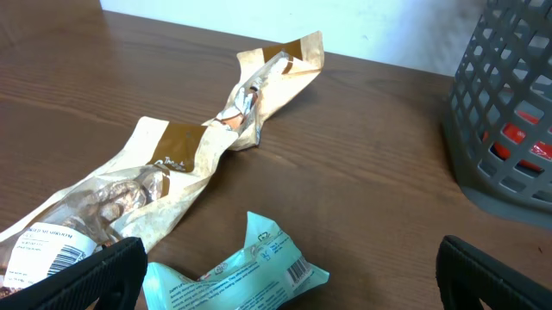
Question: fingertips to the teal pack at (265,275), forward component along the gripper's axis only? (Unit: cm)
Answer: 6.2 cm

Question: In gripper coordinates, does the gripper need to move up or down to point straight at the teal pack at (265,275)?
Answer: down

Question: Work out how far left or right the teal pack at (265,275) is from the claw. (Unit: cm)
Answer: 0.8 cm to the left

